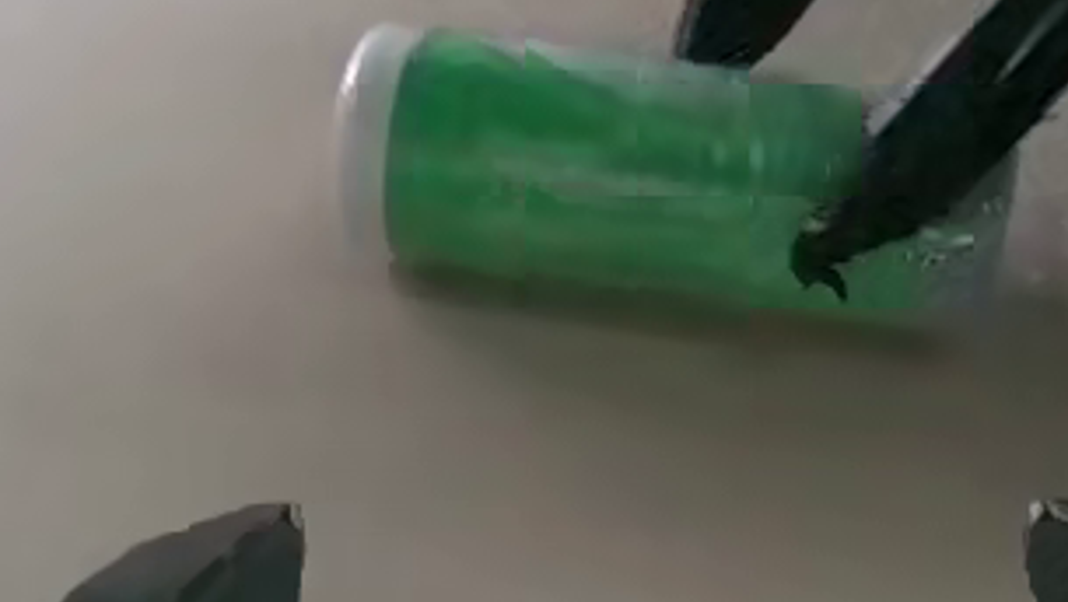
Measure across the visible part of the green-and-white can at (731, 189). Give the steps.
True span ~ 13.6 cm
Opposite edges: (342, 138), (1001, 226)
Apparent span = sqrt((1001 - 342)**2 + (226 - 138)**2) = 665 px
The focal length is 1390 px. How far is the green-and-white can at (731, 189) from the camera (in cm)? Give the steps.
Distance from the camera = focal length * true span / apparent span = 1390 * 13.6 / 665 = 28.4 cm
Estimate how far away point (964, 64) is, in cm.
25.6
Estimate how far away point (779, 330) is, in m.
0.307
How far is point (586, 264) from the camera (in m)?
0.290
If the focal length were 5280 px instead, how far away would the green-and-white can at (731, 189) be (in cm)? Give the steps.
Distance from the camera = focal length * true span / apparent span = 5280 * 13.6 / 665 = 108.0 cm
